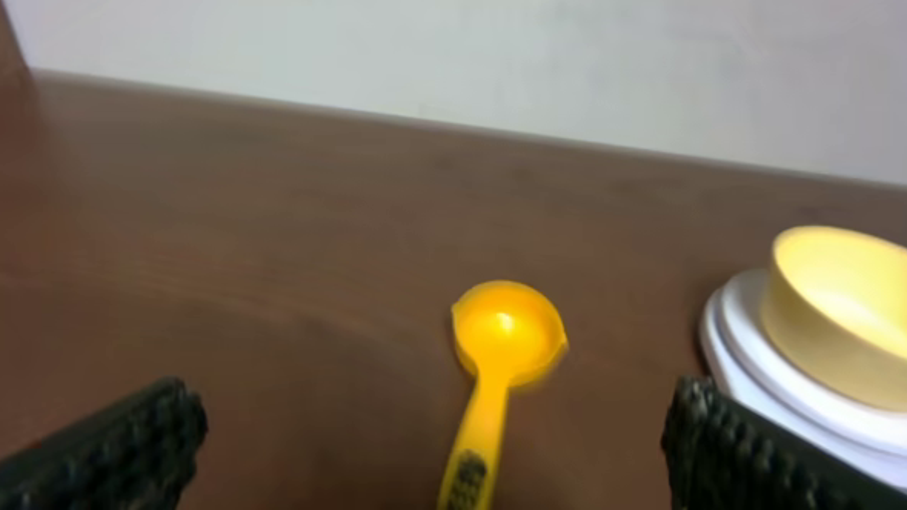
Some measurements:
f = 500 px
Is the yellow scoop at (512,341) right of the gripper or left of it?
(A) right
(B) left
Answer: (A)
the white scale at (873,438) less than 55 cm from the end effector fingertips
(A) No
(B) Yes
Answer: (B)
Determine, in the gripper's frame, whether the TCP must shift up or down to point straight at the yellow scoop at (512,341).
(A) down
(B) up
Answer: (A)
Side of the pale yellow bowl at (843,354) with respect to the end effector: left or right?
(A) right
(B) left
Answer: (A)
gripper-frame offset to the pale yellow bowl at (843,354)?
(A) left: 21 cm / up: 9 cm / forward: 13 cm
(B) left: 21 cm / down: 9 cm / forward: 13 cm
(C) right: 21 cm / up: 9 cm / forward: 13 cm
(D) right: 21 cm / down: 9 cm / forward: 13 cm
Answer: (D)
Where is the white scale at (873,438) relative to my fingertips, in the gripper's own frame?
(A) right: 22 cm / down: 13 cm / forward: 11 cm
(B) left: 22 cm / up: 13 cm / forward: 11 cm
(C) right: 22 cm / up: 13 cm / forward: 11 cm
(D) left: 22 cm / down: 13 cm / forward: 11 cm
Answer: (A)
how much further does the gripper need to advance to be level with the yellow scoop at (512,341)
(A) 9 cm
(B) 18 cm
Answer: (B)
